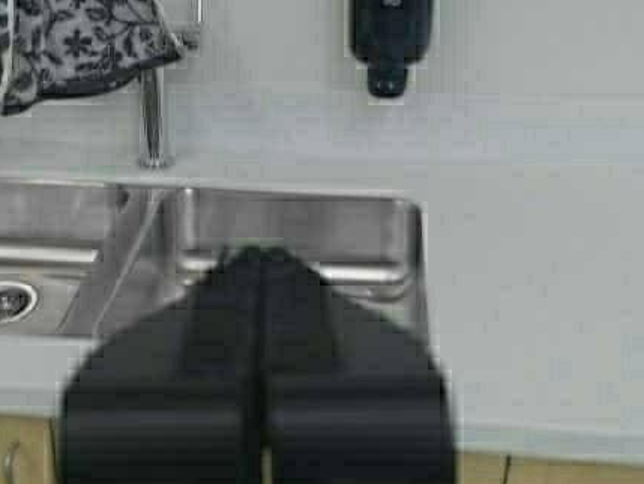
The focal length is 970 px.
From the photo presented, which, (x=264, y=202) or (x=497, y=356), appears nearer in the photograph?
(x=497, y=356)

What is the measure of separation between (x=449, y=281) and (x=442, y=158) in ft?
1.04

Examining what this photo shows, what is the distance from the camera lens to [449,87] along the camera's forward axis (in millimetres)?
1269

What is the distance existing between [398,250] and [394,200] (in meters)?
0.07

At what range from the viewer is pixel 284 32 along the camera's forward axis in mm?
1251

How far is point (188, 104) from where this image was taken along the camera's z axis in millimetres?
1299

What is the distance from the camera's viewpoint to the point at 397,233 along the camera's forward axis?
1222mm

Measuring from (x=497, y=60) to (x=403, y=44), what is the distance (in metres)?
0.16

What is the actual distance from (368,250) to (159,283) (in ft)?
0.88

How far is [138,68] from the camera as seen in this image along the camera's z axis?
118.9 cm

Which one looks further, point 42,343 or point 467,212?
point 467,212

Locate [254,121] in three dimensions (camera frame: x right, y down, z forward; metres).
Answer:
(-0.091, -0.164, 1.303)

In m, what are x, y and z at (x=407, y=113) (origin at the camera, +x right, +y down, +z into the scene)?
(0.114, -0.171, 1.288)

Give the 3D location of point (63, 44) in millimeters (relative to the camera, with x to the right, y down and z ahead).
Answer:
(-308, -236, 1140)

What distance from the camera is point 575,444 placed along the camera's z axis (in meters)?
0.83

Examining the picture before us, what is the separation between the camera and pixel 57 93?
1.17 meters

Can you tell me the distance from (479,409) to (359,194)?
1.445 feet

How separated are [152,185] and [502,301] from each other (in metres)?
0.48

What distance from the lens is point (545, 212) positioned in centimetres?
118.0

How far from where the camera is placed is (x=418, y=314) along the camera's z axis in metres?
1.01
